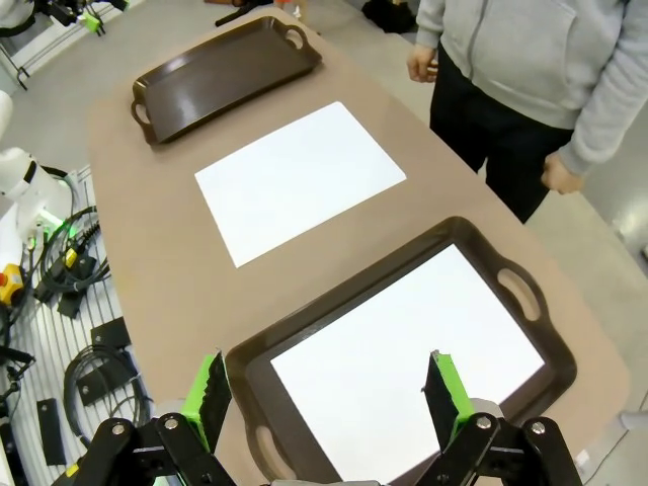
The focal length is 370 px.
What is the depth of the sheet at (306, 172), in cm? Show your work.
True size ≈ 29.5 cm
Opposite edges: (214, 221), (371, 138)
Apparent size = sqrt((371 - 214)^2 + (221 - 138)^2) = 178 px
Depth = focal length * true size / apparent size = 370 * 29.5 / 178 = 61.3 cm
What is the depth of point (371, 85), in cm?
66.1
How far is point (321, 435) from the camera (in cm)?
40.9
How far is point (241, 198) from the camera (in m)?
0.58
